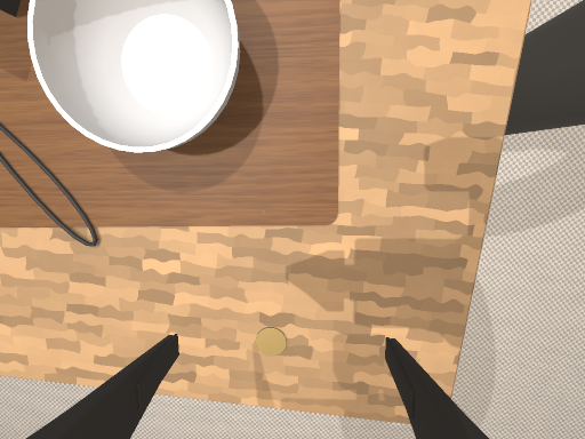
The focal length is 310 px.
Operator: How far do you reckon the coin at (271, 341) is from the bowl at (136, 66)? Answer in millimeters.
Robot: Around 214 mm, point to point.
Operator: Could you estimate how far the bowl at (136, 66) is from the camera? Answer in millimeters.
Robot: Estimated at 206 mm.
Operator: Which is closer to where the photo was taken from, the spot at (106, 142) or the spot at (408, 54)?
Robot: That's the spot at (106, 142).
